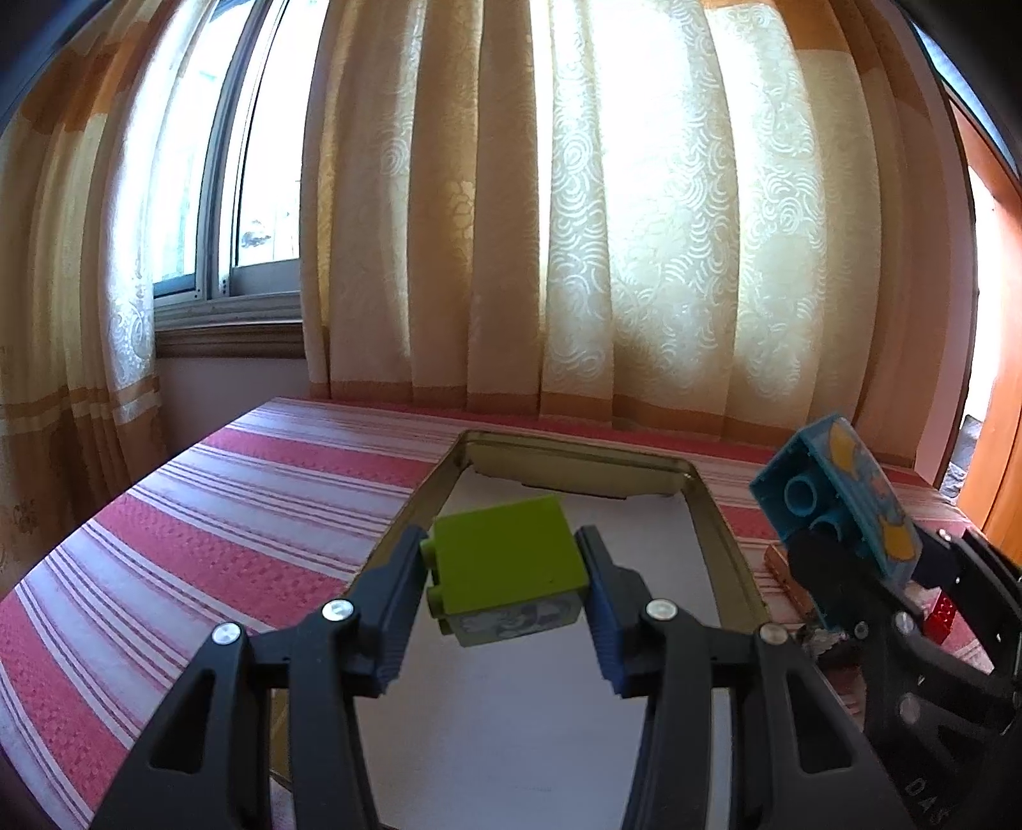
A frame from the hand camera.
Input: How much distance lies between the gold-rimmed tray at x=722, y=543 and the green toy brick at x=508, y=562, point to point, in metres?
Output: about 0.185m
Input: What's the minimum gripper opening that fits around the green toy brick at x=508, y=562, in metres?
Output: about 0.041m
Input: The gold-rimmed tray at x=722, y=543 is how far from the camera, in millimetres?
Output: about 214mm
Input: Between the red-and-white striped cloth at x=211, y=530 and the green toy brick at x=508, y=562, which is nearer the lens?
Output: the green toy brick
